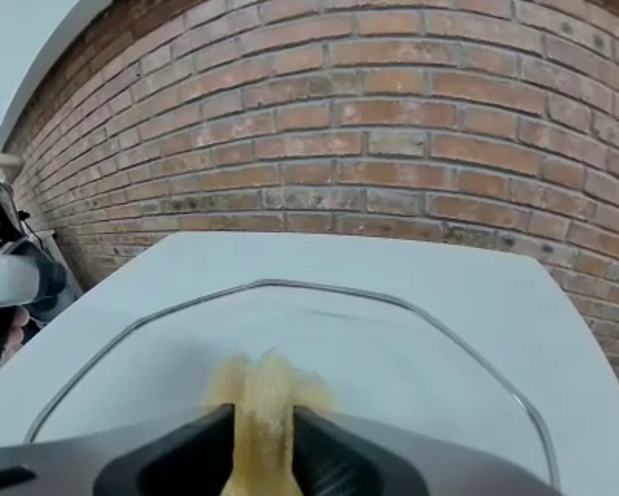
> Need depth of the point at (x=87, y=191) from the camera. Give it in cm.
The point at (x=87, y=191) lies at roughly 76cm from the camera.
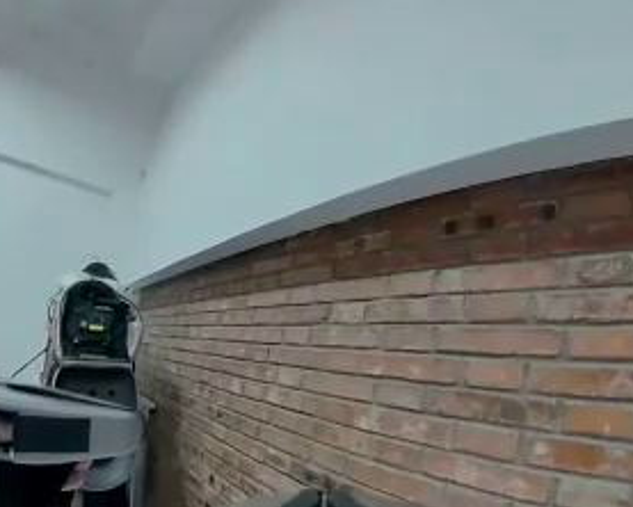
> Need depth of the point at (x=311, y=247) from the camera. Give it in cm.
The point at (x=311, y=247) lies at roughly 104cm from the camera.
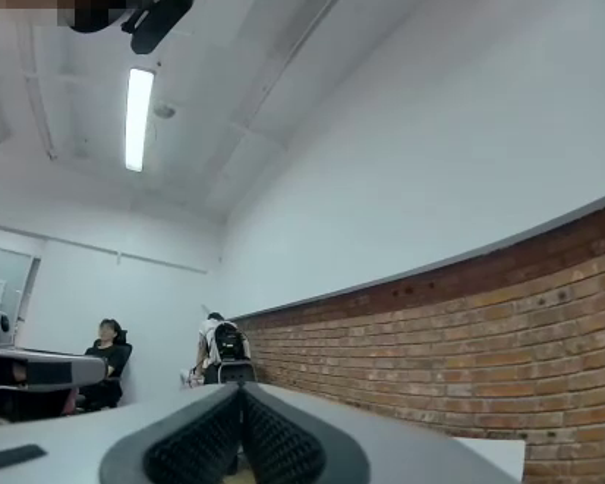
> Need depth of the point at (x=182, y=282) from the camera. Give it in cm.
The point at (x=182, y=282) lies at roughly 277cm from the camera.
